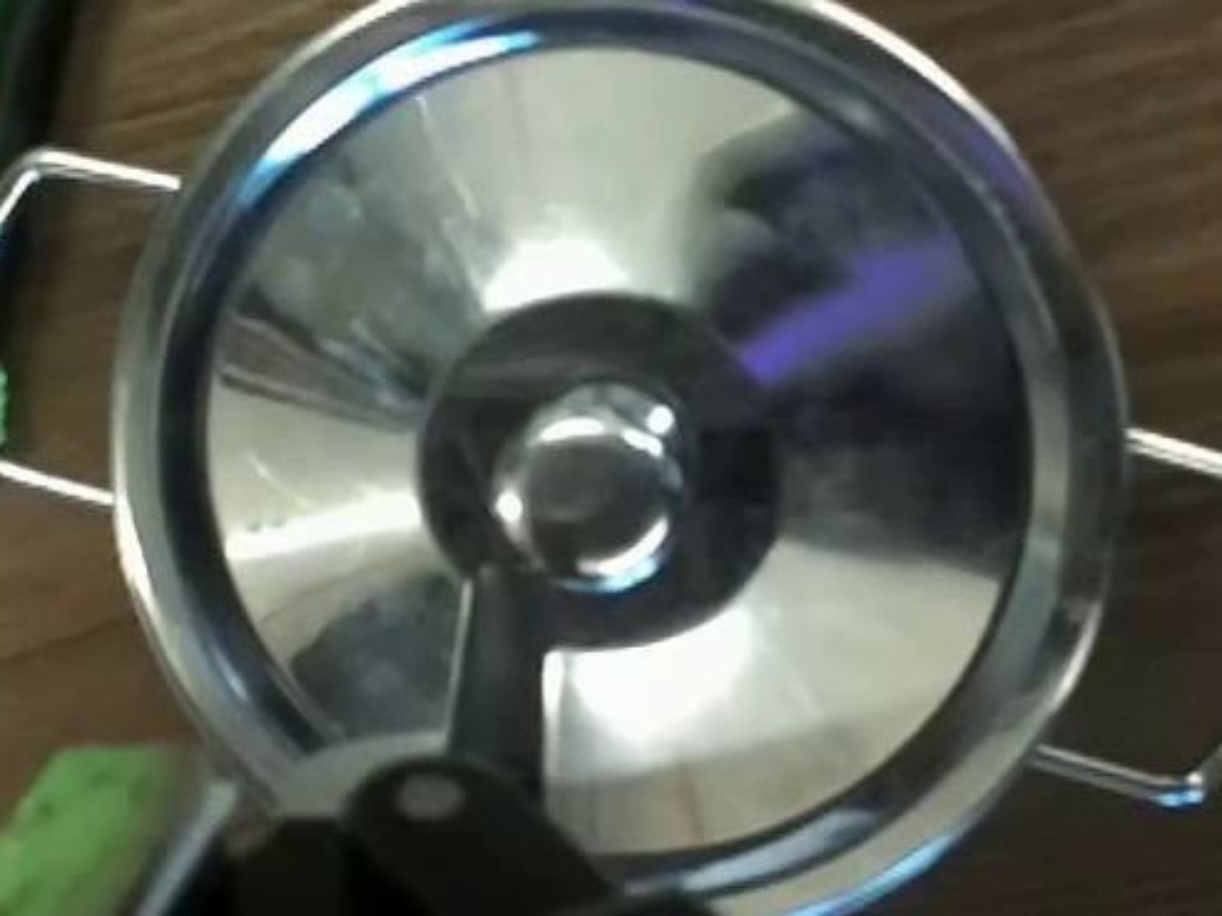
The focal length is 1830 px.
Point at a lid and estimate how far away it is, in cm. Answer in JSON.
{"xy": [615, 379], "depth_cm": 18.0}
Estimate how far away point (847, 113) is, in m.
0.173
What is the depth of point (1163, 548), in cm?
20.8
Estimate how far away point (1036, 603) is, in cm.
18.4
